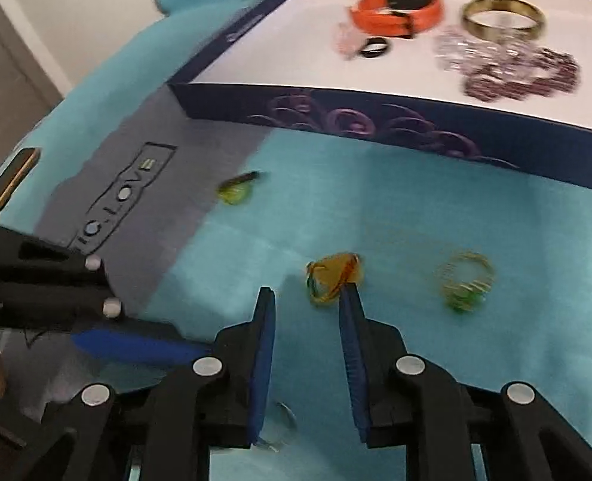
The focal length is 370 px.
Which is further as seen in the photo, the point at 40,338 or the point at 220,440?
the point at 40,338

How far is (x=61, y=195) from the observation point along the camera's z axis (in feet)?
0.838

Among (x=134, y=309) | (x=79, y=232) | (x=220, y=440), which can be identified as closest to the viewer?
(x=220, y=440)

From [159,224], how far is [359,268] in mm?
116

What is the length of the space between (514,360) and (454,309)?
2.8cm

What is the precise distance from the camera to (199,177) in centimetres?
20.5

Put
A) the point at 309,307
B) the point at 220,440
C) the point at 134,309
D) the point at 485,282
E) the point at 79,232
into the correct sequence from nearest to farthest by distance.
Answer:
the point at 220,440 < the point at 485,282 < the point at 309,307 < the point at 134,309 < the point at 79,232

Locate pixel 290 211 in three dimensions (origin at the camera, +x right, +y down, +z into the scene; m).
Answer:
(-0.003, -0.013, 0.167)

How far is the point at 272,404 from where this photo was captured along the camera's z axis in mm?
120

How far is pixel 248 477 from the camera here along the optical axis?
0.107 m

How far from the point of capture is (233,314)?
0.146 meters

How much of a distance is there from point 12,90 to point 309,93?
1.412 m

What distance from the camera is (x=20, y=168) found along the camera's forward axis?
12.65 inches

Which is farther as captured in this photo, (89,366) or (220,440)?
(89,366)

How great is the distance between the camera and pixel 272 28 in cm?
27.8

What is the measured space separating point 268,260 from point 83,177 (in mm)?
198

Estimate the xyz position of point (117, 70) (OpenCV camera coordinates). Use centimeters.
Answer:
(-23.2, -21.3, 39.4)

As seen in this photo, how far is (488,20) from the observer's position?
19.7cm

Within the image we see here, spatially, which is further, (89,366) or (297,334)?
(89,366)

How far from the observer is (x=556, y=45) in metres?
0.165

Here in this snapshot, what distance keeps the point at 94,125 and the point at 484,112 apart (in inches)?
13.46

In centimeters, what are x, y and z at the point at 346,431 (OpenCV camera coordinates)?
(1.6, 6.2, 10.7)

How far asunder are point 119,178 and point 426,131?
0.667 ft
